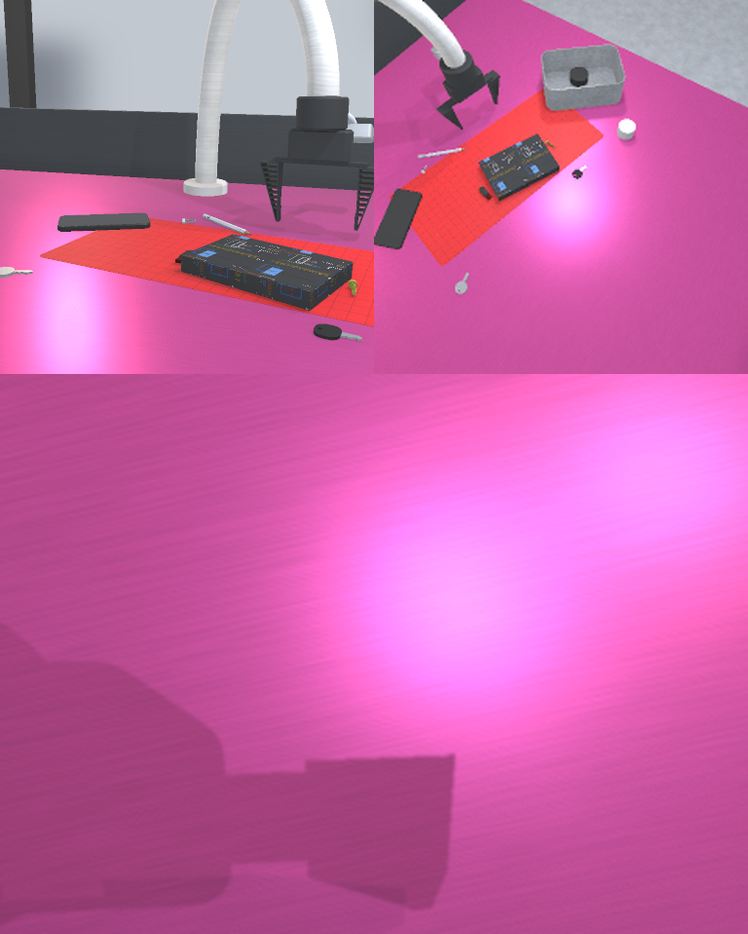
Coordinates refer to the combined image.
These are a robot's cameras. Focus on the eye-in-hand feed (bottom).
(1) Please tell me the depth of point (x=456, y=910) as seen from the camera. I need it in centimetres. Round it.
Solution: Around 16 centimetres.
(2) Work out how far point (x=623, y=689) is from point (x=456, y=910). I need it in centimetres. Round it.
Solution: My estimate is 7 centimetres.
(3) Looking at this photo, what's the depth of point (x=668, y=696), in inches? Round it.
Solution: That's 6 inches.
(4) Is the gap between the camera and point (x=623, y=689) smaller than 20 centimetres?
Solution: yes
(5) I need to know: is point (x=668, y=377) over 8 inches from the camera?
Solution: no
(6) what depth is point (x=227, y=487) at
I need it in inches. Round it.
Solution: That's 5 inches.
